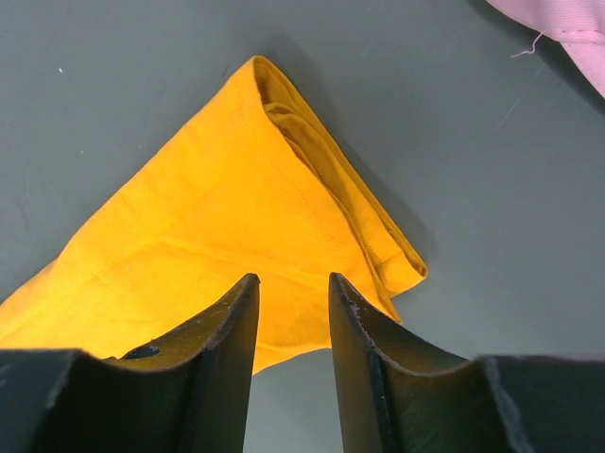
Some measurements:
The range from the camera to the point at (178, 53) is 20cm.
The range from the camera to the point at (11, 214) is 29cm.
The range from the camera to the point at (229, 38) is 19cm.
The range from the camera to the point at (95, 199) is 26cm.
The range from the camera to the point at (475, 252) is 19cm.
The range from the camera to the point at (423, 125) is 18cm.
